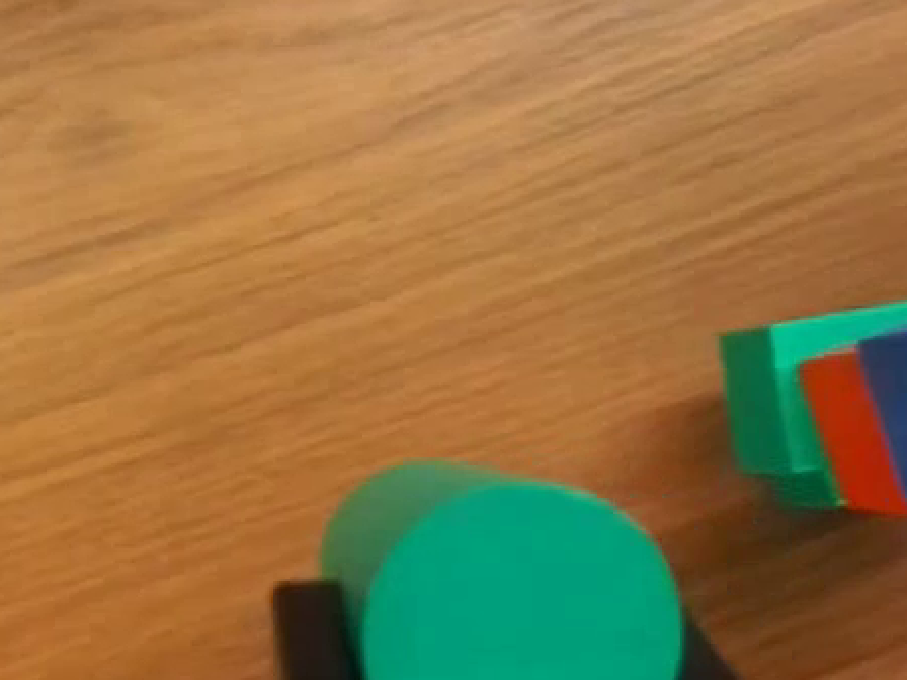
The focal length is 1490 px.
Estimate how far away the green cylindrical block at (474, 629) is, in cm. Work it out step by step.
Physical size: about 3.1 cm
Edges: (365, 671), (663, 558)
Size in pixels = sqrt((663 - 365)^2 + (671 - 558)^2) = 319 px
Distance from the camera = focal length * physical size / size in pixels = 1490 * 3.1 / 319 = 14.5 cm
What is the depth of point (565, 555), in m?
0.144
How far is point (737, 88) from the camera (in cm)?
33.0
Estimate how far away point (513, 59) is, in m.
0.329
